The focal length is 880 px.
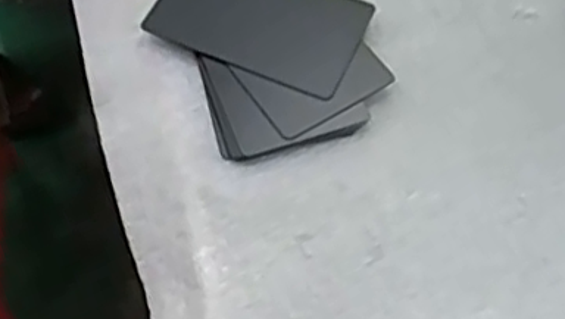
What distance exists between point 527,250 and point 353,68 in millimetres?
97

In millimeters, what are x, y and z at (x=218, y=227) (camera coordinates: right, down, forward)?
(-24, 25, 323)

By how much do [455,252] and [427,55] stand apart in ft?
0.29

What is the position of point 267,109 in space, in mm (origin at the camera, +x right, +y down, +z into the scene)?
(-6, -20, 344)

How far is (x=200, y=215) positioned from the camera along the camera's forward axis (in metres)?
0.33

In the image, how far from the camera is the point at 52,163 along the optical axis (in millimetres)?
1125

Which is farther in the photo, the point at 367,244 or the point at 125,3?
the point at 125,3

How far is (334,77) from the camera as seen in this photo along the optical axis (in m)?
0.35

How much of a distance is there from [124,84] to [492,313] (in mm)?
167

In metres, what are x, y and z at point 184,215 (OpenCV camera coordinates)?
(-0.037, 0.021, 0.328)

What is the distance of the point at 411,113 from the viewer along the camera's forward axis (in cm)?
34.6

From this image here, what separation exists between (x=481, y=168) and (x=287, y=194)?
0.244ft

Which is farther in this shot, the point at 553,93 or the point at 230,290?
the point at 553,93

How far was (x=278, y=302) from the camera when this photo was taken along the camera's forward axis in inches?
12.07

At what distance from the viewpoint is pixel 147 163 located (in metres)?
0.34

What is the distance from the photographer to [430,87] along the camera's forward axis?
1.158 ft

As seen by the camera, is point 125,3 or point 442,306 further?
point 125,3

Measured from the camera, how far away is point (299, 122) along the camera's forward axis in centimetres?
34.1

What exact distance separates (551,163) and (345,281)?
94mm

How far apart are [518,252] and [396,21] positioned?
0.11 meters

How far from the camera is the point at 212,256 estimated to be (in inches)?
12.60
